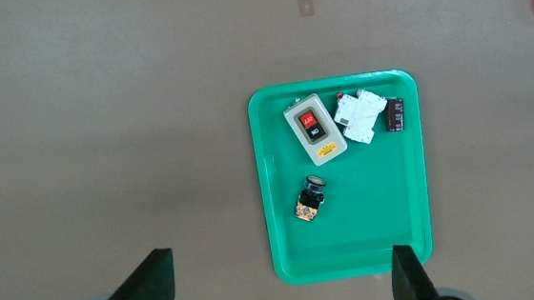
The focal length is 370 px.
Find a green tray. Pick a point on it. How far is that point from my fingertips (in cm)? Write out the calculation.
Where the fingertips would meet: pixel (284, 254), depth ~ 16.4 cm
Green tray: pixel (376, 210), depth ~ 61.5 cm
Forward = object depth - fingertip depth = 61.5 - 16.4 = 45.1 cm
Right of the fingertips ~ 12.4 cm
Down from the fingertips ~ 9.7 cm
Distance = sqrt(forward**2 + right**2 + down**2) = sqrt(45.1**2 + 12.4**2 + 9.7**2) = 47.8 cm
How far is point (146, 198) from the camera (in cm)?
60.7
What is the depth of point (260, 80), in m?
0.59
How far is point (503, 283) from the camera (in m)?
0.64
